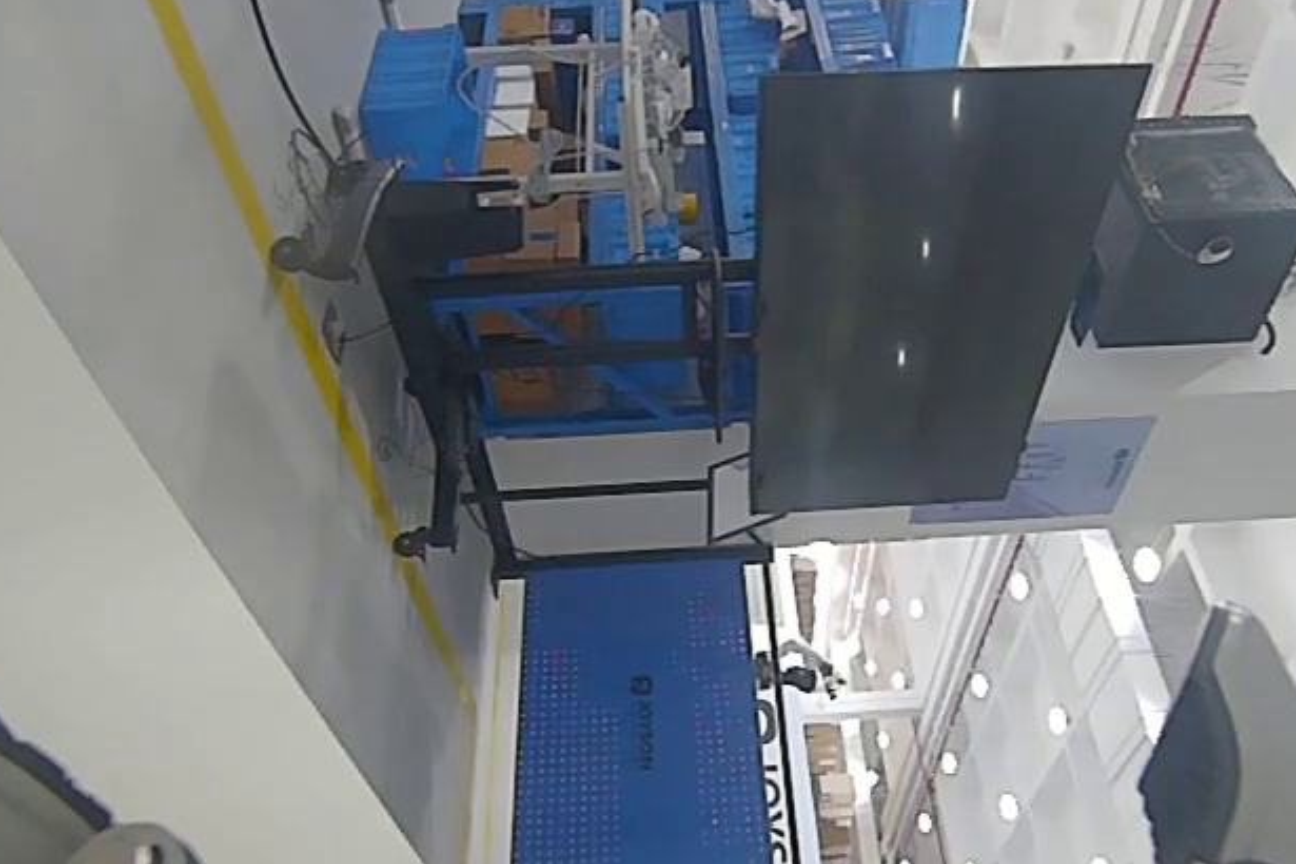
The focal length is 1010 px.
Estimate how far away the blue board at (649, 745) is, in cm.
358.3
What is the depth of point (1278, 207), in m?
3.17
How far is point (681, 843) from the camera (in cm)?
340.3
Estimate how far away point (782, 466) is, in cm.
293.1
